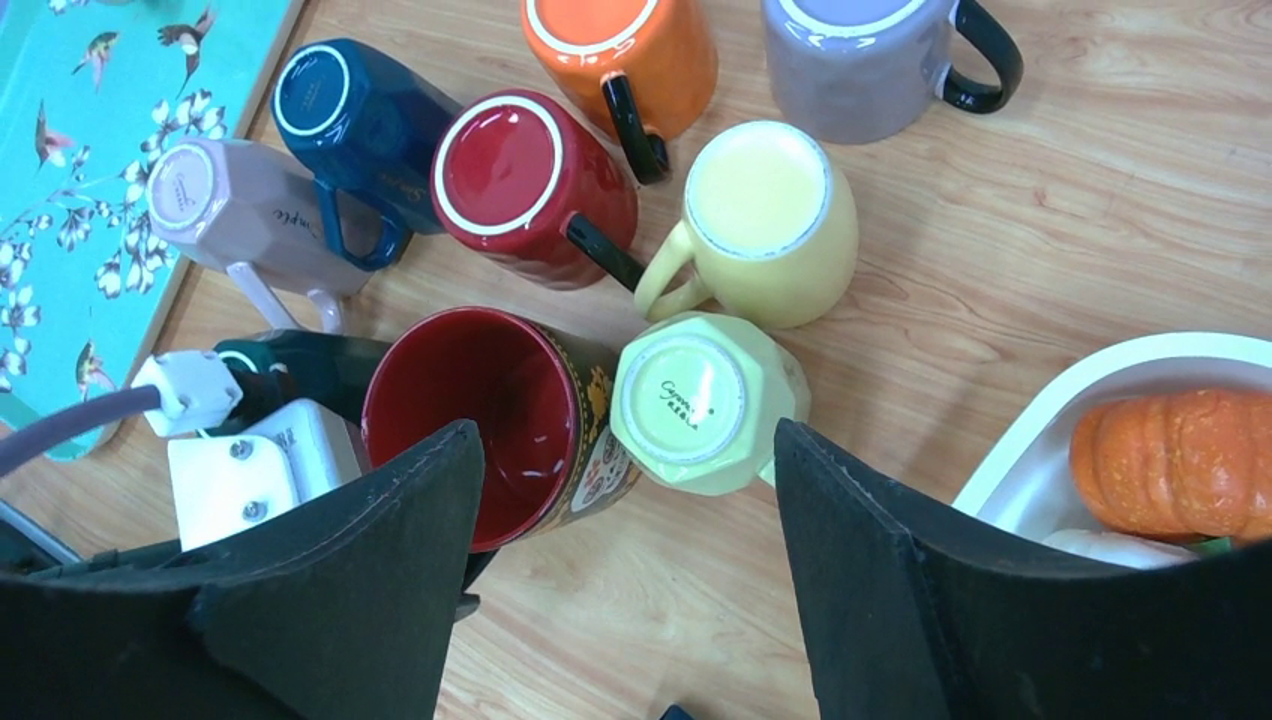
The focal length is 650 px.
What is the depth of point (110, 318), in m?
0.50
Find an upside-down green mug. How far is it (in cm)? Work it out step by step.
Position in the image: (698, 402)
Edge pixels: (643, 469), (760, 332)
Apparent span = √((760 − 643)² + (469 − 332)²) = 180 px
Physical span ≈ 7.0 cm
Depth = focal length × physical span ÷ apparent span = 650 × 7.0 ÷ 180 = 25.3 cm
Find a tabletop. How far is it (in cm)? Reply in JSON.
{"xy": [960, 225], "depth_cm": 32.2}
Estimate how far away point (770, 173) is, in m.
0.25
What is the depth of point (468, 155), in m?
0.32
